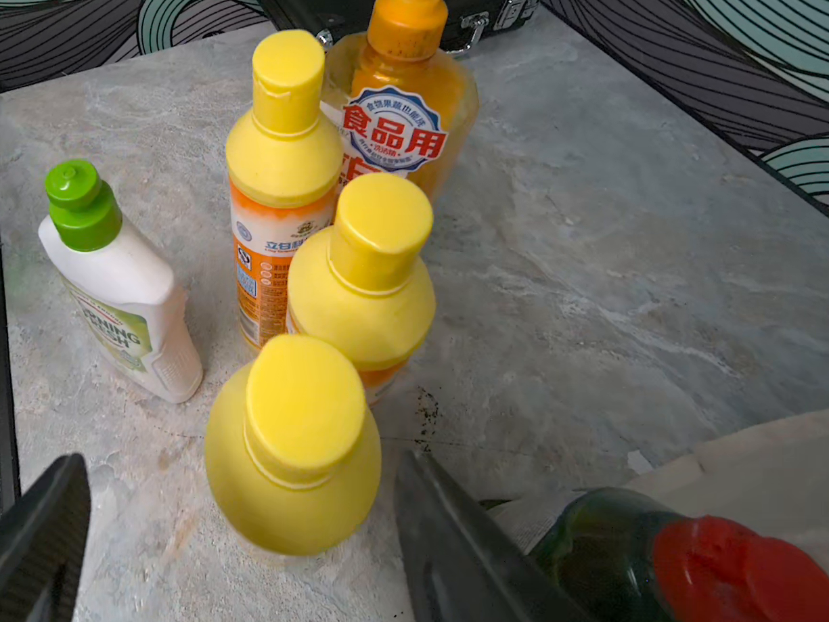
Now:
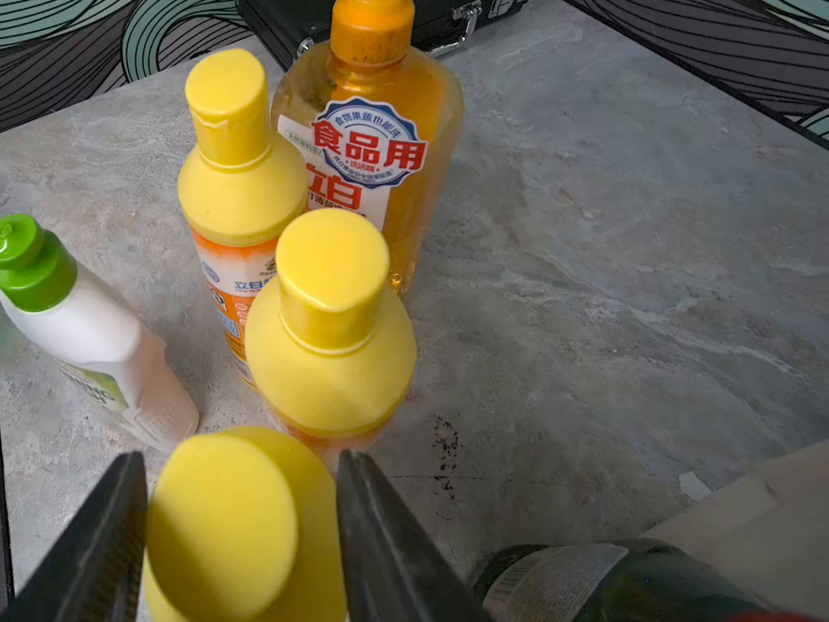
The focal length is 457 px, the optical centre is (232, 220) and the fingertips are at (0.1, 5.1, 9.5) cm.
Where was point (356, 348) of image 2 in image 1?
[394, 291]
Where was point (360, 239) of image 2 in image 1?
[410, 198]
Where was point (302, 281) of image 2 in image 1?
[362, 226]
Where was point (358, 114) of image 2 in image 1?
[389, 102]
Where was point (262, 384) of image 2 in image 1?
[303, 322]
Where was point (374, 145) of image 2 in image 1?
[399, 132]
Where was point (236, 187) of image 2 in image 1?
[285, 153]
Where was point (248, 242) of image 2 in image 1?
[288, 204]
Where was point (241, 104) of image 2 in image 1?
[303, 79]
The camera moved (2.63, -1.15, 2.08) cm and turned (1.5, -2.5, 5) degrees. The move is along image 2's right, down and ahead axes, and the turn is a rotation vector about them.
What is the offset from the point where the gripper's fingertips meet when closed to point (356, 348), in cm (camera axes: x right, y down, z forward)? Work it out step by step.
Same point in image 1: (394, 291)
Lens distortion: small
Without the rotation = (394, 291) rotated by (-1.5, 2.5, -5) degrees = (424, 289)
Disparity in x = 424 − 356 = 68 px
Pixels from centre = 424 − 232 = 192 px
Depth = (focal length × move right − pixels from centre × move ahead) ÷ disparity = (457 × 2.63 − 192 × 2.08) ÷ 68 = (1201.91 − 399.36) ÷ 68 = 802.55 ÷ 68 = 11.8 cm
Right of the camera ≈ 3.2 cm
Down from the camera ≈ 3.1 cm
From the fingertips = (right, down, depth) − fingertips = (3.2, 3.1, 11.8) − (0.1, 5.1, 9.5) = (3.1, -2.0, 2.3) cm
Between the fingers? no
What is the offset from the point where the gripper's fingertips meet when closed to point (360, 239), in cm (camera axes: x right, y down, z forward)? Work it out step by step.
Same point in image 1: (410, 198)
Lens distortion: small
Without the rotation = (410, 198) rotated by (-1.5, 2.5, -5) degrees = (431, 193)
Disparity in x = 431 − 360 = 71 px
Pixels from centre = 431 − 232 = 199 px
Depth = (focal length × move right − pixels from centre × move ahead) ÷ disparity = (457 × 2.63 − 199 × 2.08) ÷ 71 = (1201.91 − 413.92) ÷ 71 = 787.99 ÷ 71 = 11.1 cm
Right of the camera = (x − centre x) × depth ÷ focal length = (360 − 232) × 11.1 ÷ 457 = 3.1 cm
Down from the camera = (y − centre y) × depth ÷ focal length = (239 − 220) × 11.1 ÷ 457 = 0.5 cm
From the fingertips = (right, down, depth) − fingertips = (3.1, 0.5, 11.1) − (0.1, 5.1, 9.5) = (3.0, -4.6, 1.6) cm
Between the fingers? no
